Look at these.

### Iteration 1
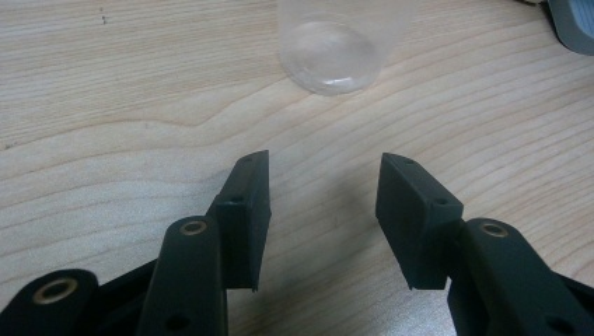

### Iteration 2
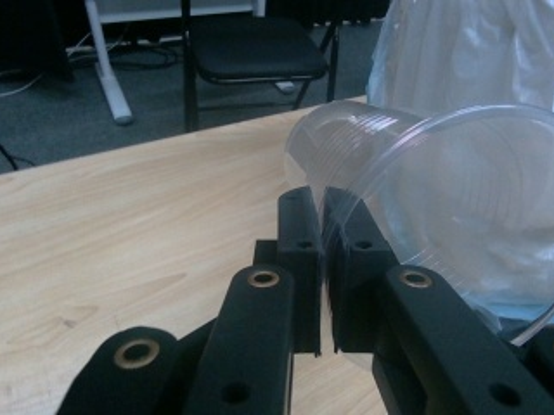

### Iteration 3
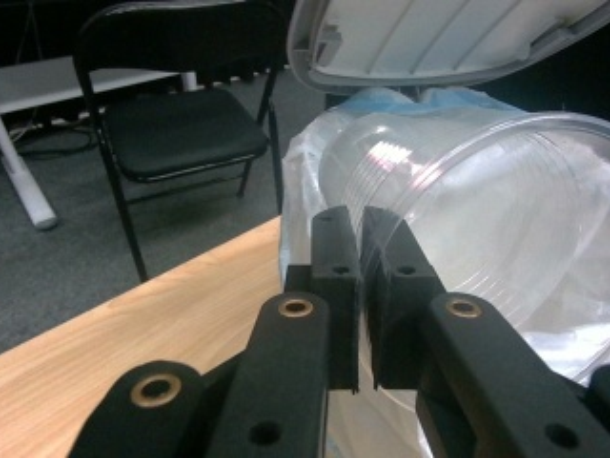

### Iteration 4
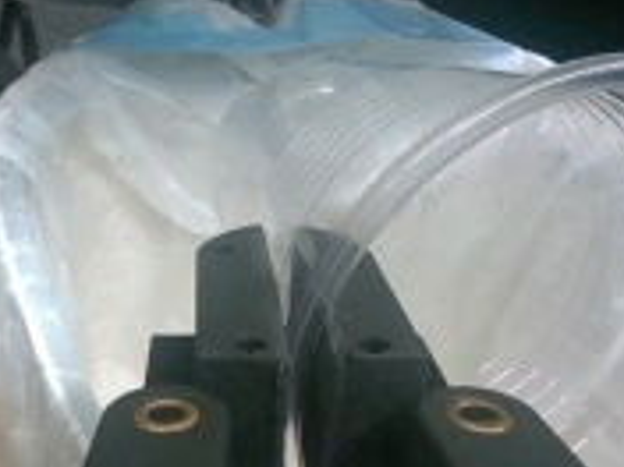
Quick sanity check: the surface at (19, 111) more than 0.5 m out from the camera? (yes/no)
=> No
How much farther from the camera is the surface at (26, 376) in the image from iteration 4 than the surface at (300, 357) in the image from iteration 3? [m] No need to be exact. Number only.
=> 0.08
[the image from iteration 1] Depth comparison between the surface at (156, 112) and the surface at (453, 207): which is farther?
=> surface at (156, 112)
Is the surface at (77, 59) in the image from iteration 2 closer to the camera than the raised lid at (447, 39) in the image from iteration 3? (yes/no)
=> No
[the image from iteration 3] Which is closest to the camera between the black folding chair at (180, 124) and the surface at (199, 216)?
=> black folding chair at (180, 124)
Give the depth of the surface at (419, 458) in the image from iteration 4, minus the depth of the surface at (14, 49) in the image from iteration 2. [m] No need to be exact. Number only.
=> -1.36
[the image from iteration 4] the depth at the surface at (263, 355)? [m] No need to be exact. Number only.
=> 0.08
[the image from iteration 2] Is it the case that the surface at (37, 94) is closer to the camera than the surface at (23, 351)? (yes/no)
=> No
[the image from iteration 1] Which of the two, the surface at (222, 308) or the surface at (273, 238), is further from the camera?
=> surface at (273, 238)
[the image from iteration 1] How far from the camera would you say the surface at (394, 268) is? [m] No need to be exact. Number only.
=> 0.11
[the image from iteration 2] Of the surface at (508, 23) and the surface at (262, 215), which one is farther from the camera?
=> surface at (262, 215)
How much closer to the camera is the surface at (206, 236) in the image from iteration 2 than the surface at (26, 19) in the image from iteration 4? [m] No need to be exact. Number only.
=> 0.62
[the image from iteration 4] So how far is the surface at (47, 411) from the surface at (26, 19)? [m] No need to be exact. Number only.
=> 0.97
